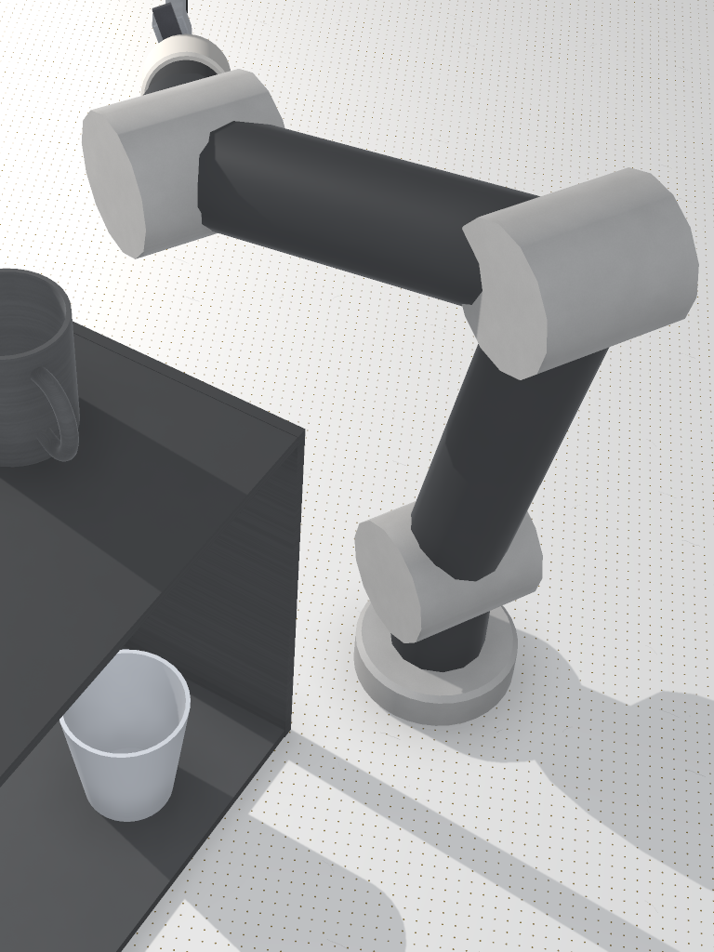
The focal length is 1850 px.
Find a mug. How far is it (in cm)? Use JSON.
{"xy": [37, 371], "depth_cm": 101.4}
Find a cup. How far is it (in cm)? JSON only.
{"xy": [125, 724], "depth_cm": 127.5}
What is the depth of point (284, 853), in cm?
125.3
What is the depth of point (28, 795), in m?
1.264
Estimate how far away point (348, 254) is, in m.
1.039
